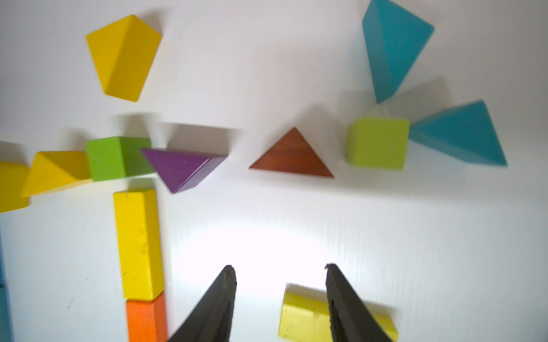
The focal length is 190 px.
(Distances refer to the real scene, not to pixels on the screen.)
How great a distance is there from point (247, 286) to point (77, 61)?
0.250 meters

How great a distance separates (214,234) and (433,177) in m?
0.190

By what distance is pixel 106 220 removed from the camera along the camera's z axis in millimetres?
186

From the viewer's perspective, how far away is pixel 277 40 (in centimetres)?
15.7

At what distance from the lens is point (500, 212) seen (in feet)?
0.490

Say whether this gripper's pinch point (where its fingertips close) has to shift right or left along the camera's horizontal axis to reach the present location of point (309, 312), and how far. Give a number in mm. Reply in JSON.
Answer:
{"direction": "right", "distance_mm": 25}

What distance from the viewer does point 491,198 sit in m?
0.149

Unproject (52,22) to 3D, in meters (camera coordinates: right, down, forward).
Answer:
(-0.209, -0.125, 0.177)

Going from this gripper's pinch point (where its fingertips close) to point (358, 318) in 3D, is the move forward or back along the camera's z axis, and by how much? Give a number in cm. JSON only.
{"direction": "back", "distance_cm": 3.0}

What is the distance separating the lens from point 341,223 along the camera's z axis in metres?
0.163

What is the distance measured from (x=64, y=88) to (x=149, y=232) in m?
0.151

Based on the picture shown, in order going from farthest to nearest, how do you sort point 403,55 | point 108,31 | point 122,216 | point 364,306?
1. point 122,216
2. point 108,31
3. point 403,55
4. point 364,306

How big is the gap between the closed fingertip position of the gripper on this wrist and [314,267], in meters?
0.085

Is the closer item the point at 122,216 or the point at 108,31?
the point at 108,31

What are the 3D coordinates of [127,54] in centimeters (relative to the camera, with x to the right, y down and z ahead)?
(-11.8, -8.3, 15.0)

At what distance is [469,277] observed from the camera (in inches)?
6.11

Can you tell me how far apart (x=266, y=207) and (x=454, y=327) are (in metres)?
0.182

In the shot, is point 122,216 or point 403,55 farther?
point 122,216

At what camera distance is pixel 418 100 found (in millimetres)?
150

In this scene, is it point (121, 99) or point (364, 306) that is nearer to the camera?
point (364, 306)

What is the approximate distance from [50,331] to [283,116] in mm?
319

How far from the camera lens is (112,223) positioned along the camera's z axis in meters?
0.186

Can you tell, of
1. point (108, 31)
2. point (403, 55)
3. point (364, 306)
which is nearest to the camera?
point (364, 306)

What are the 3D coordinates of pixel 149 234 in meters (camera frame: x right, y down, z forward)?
(-0.114, 0.056, 0.170)

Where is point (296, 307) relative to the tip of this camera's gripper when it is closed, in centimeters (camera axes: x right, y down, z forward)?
(1.5, 5.8, 6.5)

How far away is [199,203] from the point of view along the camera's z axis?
0.175 metres

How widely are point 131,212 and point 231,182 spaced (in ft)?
0.296
